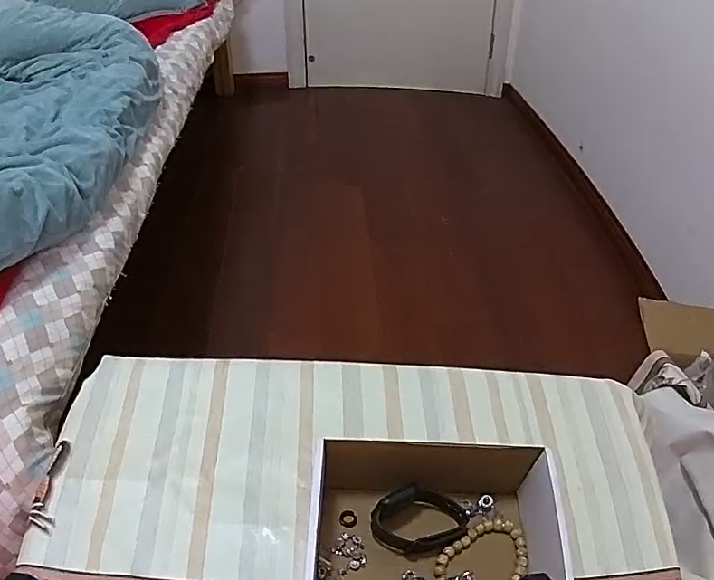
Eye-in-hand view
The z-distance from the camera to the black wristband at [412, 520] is 16.4 inches.
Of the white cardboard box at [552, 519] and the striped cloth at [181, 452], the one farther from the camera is the striped cloth.
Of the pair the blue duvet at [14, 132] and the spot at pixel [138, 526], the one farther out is the blue duvet at [14, 132].
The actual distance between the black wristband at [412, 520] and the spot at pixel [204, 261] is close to 42.0 inches.
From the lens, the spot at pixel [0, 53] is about 41.0 inches away.
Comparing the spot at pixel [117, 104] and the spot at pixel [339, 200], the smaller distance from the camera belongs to the spot at pixel [117, 104].
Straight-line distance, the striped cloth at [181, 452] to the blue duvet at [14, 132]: 24.1 inches.
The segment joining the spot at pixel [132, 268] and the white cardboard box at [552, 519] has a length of 48.1 inches.
